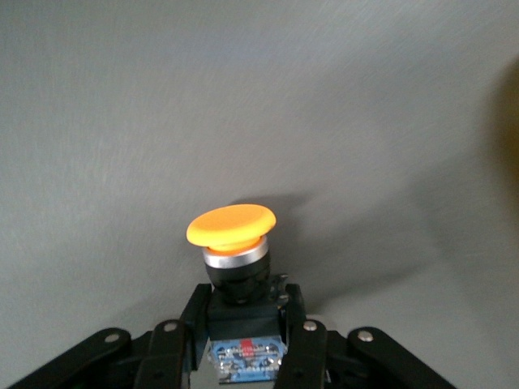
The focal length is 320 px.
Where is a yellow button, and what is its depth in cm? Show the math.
Pixel: (231, 228)
Endpoints: (186, 235), (274, 222)
Apparent size = sqrt((274 - 186)^2 + (235 - 222)^2) = 89 px
Real size: about 3.8 cm
Distance from the camera = focal length * real size / apparent size = 320 * 3.8 / 89 = 13.7 cm
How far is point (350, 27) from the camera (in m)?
0.143
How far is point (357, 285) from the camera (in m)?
0.171
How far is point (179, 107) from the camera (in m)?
0.153
